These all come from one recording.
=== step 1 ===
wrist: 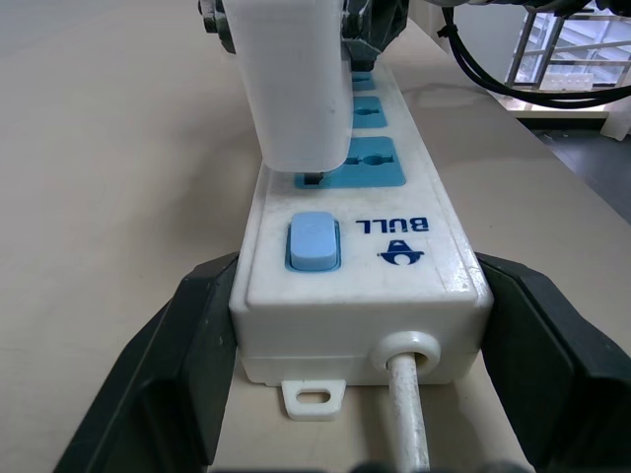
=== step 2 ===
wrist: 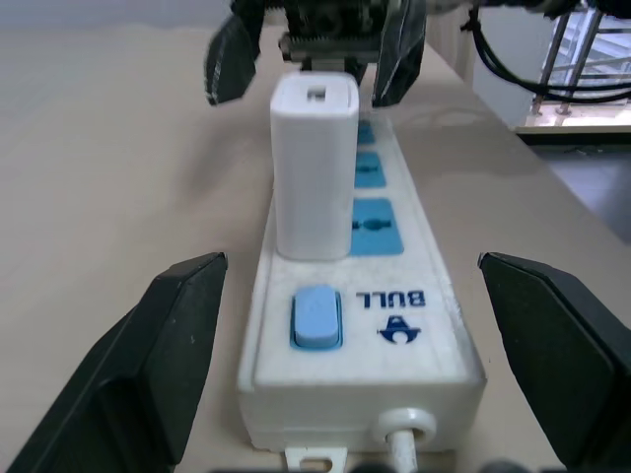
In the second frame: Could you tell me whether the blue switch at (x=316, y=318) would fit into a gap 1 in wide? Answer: yes
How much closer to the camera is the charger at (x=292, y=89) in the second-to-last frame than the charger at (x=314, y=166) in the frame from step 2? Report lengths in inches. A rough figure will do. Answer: 1
